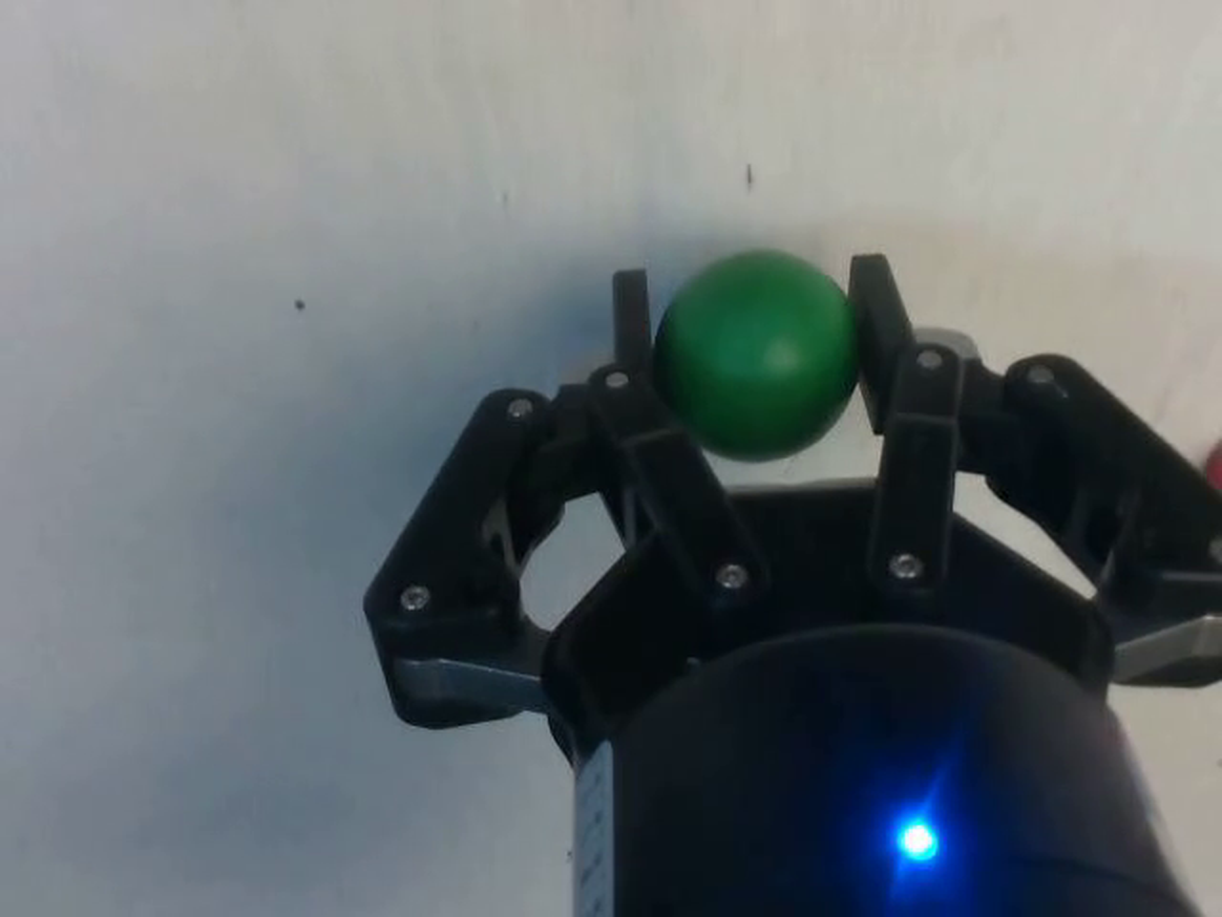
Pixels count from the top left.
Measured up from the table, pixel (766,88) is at 0 cm.
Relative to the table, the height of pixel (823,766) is 19 cm.
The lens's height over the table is 26 cm.
